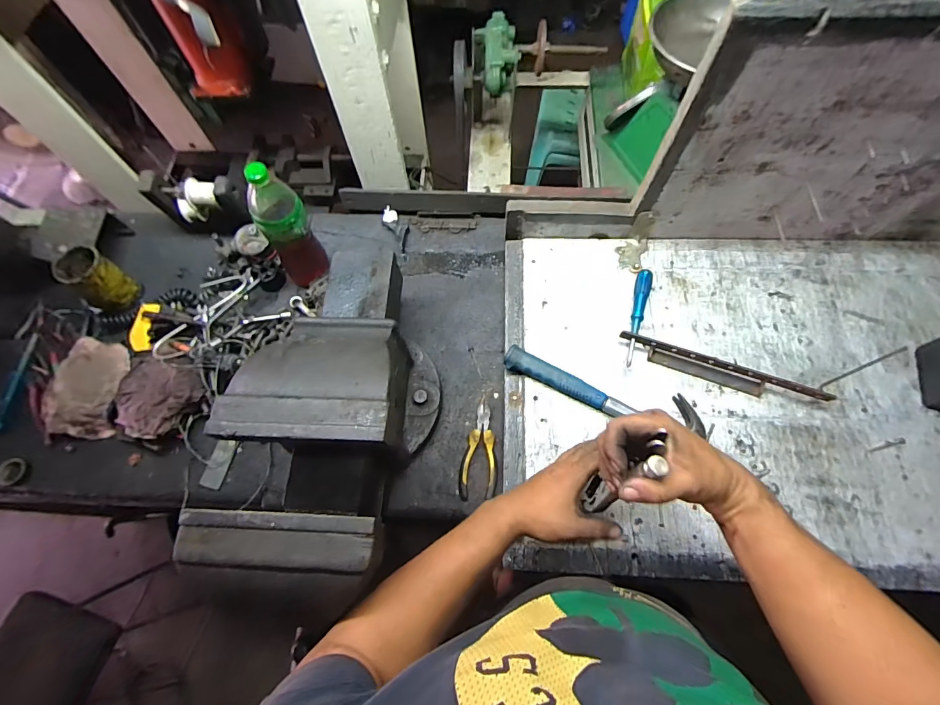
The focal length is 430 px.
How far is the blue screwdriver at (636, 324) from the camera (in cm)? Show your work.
Opposite edges: (641, 269), (629, 367)
True size across the line of sight ≈ 17.2 cm
Size in the image = √((641 − 629)² + (367 − 269)²) = 99 px
Depth = focal length × true size / size in the image = 430 × 17.2 / 99 = 74.7 cm
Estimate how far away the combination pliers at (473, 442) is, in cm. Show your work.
Opposite edges: (486, 395), (486, 499)
True size across the line of sight ≈ 17.1 cm
Size in the image = 499 − 395 = 104 px
Depth = focal length × true size / size in the image = 430 × 17.1 / 104 = 70.7 cm
